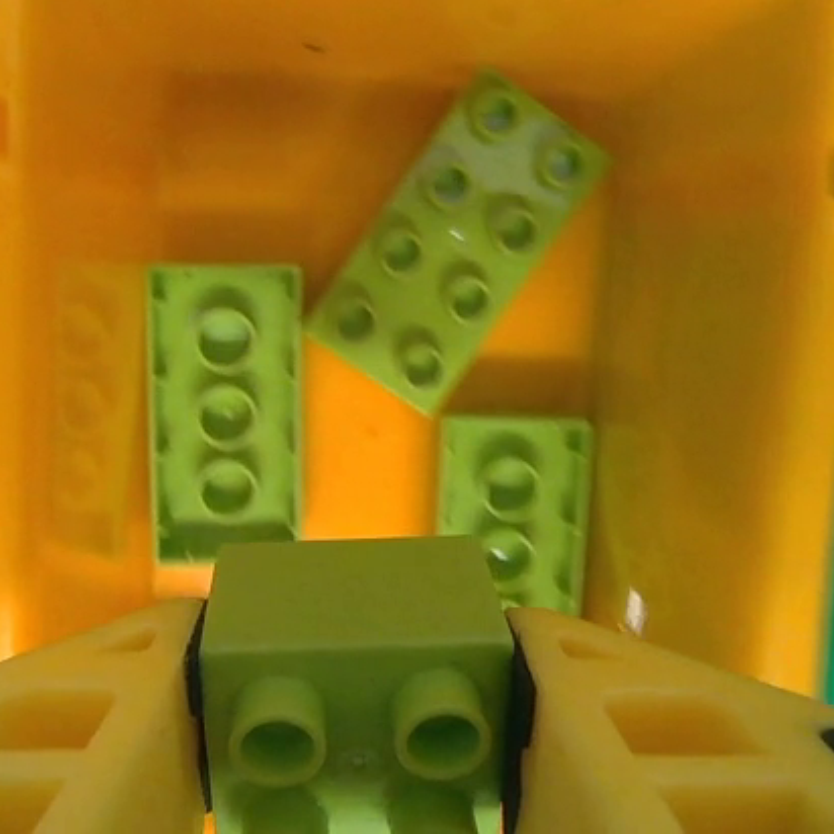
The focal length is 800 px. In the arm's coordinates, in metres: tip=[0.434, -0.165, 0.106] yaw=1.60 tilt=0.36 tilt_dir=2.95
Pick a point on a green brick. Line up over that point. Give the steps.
Green brick: pixel (355, 656)
Going straight down, the gripper lands at: (359, 645)
Gap right in the picture ≈ -0.002 m
Gap up in the picture ≈ 0.006 m
Picture right, in the arm's axes = (cos(yaw), sin(yaw)) = (cos(1.60), sin(1.60)) = (-0.029, 1.000)
Picture up, in the arm's axes = (-sin(yaw), cos(yaw)) = (-1.000, -0.029)
Move = gap right × picture right + gap up × picture up = -0.002 × (-0.029, 1.000) + 0.006 × (-1.000, -0.029) = (-0.006, -0.002) m
Target = tip + move = (0.434, -0.165) + (-0.006, -0.002) = (0.428, -0.167) m
Length of the move = √((-0.006)² + (-0.002)²) = 0.006 m
Already lined up (within 0.02 m)? 0.006 < 0.02, so yes
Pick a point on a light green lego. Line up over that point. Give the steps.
Light green lego: pixel (225, 322)
Going straight down, the gripper lands at: (359, 645)
Gap right in the picture ≈ -0.022 m
Gap up in the picture ≈ 0.033 m
Picture right, in the arm's axes = (cos(yaw), sin(yaw)) = (cos(1.60), sin(1.60)) = (-0.029, 1.000)
Picture up, in the arm's axes = (-sin(yaw), cos(yaw)) = (-1.000, -0.029)
Move = gap right × picture right + gap up × picture up = -0.022 × (-0.029, 1.000) + 0.033 × (-1.000, -0.029) = (-0.032, -0.023) m
Target = tip + move = (0.434, -0.165) + (-0.032, -0.023) = (0.402, -0.188) m
Length of the move = √((-0.032)² + (-0.023)²) = 0.039 m
Already lined up (within 0.02 m)? 0.039 ≥ 0.02, so no
